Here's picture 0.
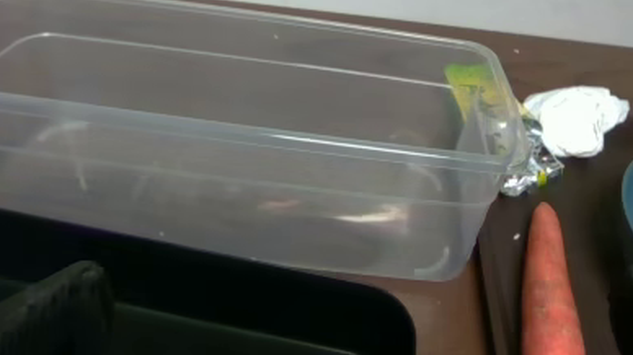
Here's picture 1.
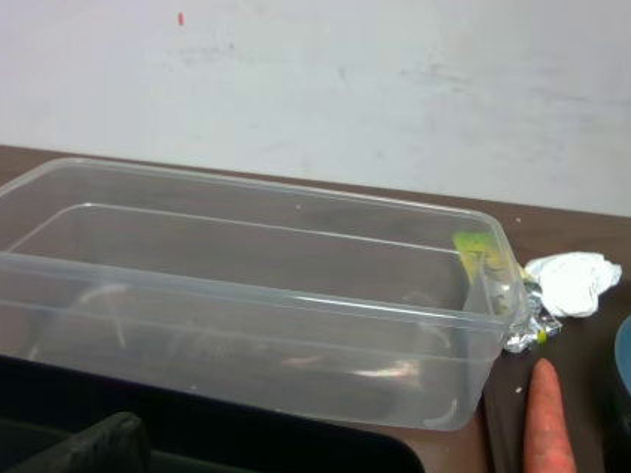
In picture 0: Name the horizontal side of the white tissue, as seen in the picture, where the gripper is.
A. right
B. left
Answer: B
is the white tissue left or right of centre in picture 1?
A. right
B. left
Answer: A
